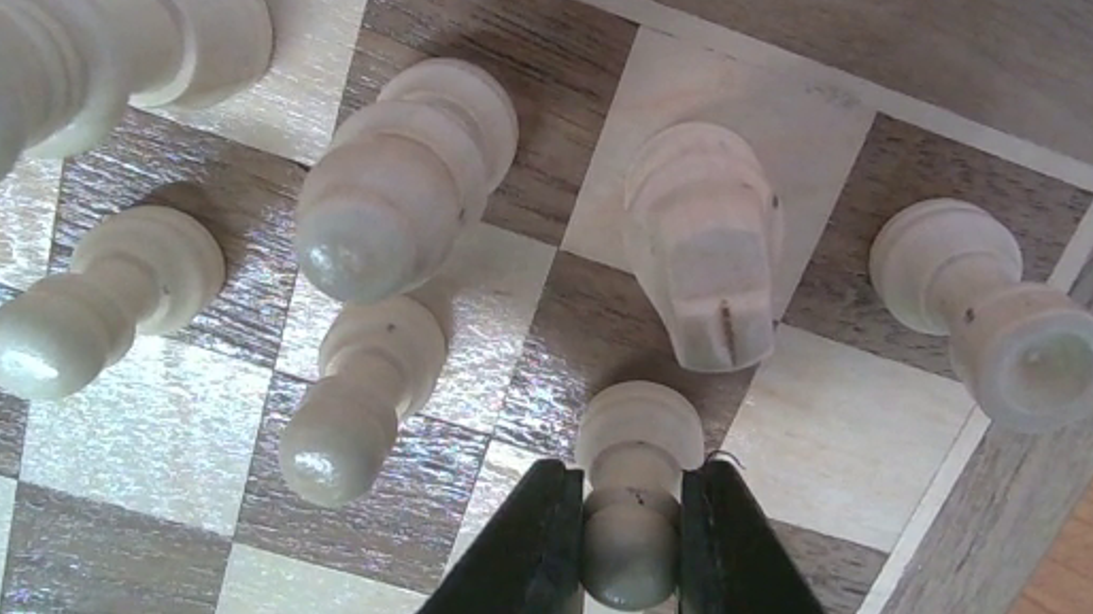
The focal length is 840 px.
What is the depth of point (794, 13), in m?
0.097
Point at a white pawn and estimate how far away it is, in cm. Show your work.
Pixel: (147, 268)
Endpoints: (0, 388), (203, 226)
Size in the image = √((203 − 0)² + (388 − 226)²) = 260 px
Real size ≈ 2.9 cm
Depth = focal length × real size ÷ size in the image = 840 × 2.9 ÷ 260 = 9.4 cm
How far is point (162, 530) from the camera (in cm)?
12.0
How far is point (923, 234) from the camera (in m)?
0.099
